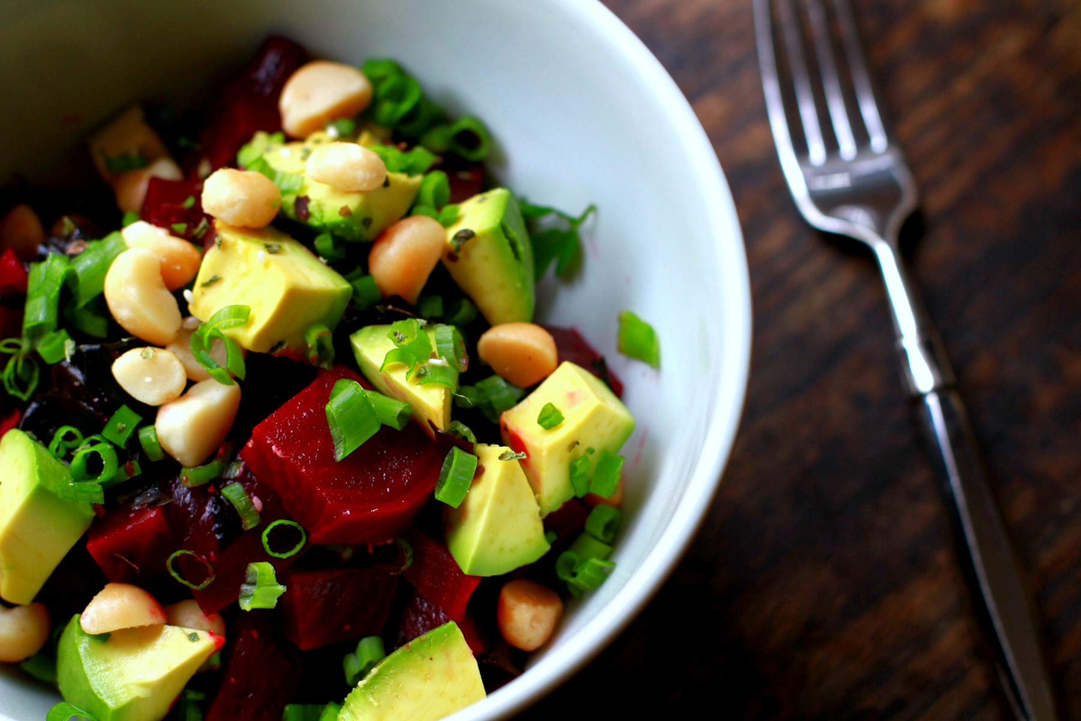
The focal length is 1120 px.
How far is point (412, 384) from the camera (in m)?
0.170
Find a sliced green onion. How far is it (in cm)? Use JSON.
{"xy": [43, 295], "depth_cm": 18.3}
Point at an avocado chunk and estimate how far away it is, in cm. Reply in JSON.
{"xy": [339, 202], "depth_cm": 18.3}
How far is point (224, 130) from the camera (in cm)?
20.9
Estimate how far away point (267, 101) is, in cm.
21.0
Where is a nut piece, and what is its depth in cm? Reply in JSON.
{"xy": [142, 297], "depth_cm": 17.5}
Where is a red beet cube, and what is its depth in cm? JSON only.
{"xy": [348, 481], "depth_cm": 17.0}
